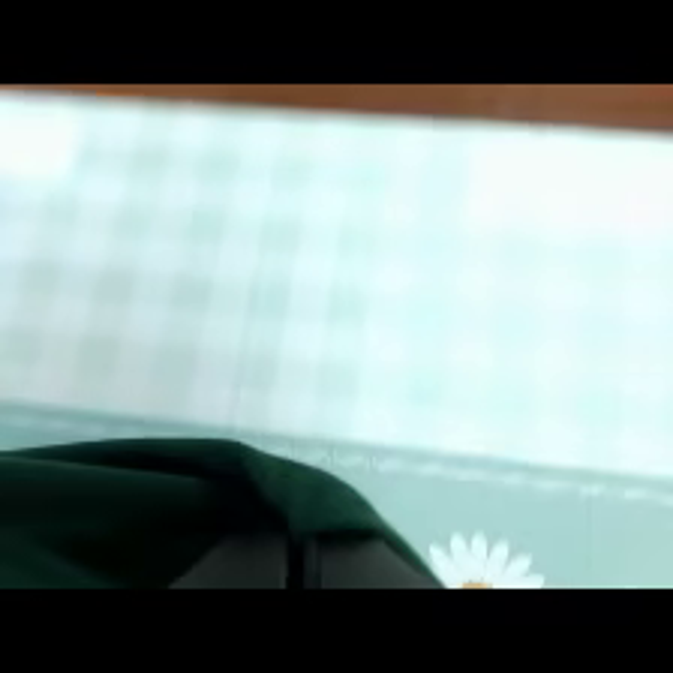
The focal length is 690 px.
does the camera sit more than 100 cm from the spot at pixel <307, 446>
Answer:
No
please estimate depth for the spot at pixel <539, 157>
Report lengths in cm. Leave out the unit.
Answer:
71.2
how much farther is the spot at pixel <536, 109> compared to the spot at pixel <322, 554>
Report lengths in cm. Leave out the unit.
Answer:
58.6
